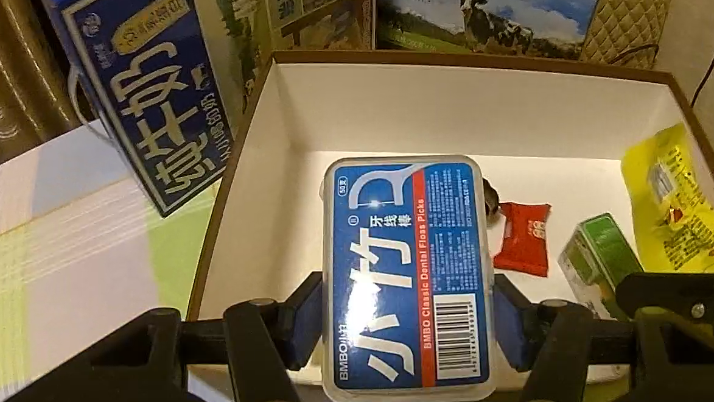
| the blue label near column 408, row 284 real width (centimetres) | 4.6 |
| measured depth of the blue label near column 408, row 284 (centimetres) | 13.3 |
